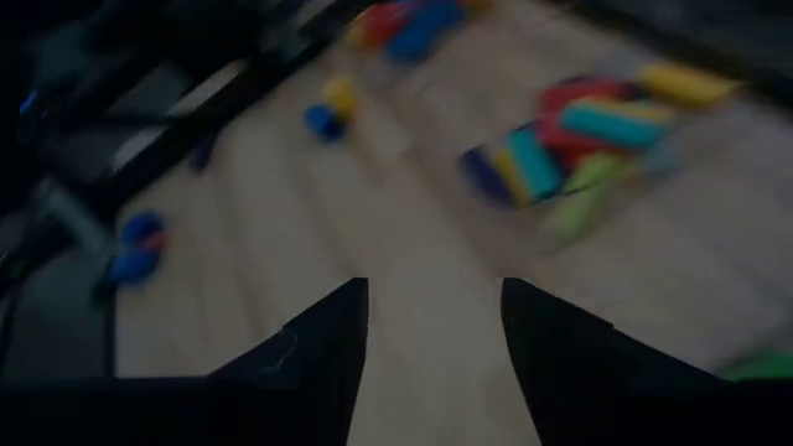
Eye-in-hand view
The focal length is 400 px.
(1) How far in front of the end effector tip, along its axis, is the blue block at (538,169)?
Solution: Approx. 25.8 centimetres
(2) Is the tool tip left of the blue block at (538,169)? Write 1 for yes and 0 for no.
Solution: 1
